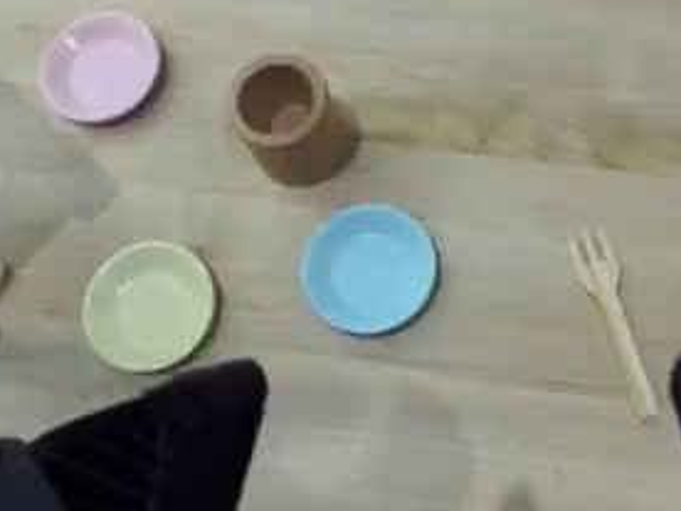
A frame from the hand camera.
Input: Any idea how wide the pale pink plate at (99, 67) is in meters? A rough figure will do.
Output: Around 0.08 metres across.
